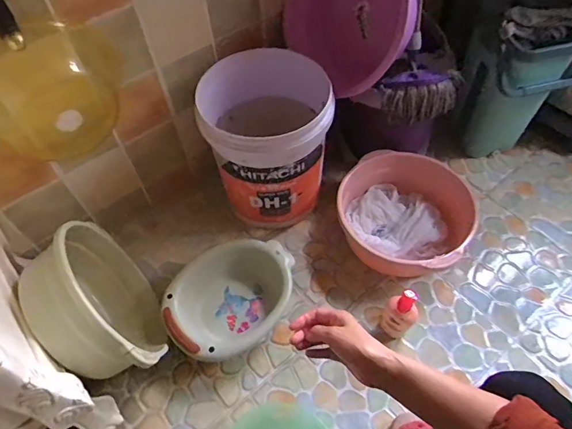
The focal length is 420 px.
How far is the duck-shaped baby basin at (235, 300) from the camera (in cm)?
99.2
